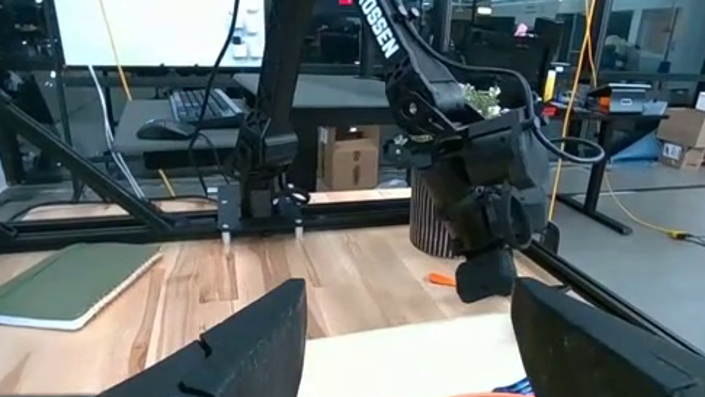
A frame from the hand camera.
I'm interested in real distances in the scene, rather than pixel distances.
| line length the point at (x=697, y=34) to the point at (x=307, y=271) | 5.854 m |
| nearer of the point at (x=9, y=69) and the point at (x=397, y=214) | the point at (x=397, y=214) |
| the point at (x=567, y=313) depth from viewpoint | 0.081 m |
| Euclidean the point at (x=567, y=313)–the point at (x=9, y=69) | 4.376 m |
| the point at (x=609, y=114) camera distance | 3.251 m |
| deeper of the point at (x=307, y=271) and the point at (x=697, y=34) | the point at (x=697, y=34) |
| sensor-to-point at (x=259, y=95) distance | 0.656 m |
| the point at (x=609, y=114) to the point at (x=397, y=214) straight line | 3.023 m |
